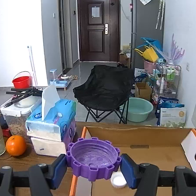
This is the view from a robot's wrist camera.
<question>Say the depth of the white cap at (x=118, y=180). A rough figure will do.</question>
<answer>36 centimetres</answer>
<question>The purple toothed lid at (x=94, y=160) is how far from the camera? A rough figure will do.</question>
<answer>15 centimetres</answer>
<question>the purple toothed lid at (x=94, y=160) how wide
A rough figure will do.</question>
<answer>5 centimetres</answer>
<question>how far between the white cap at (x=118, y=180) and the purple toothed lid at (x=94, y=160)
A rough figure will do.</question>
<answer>23 centimetres</answer>
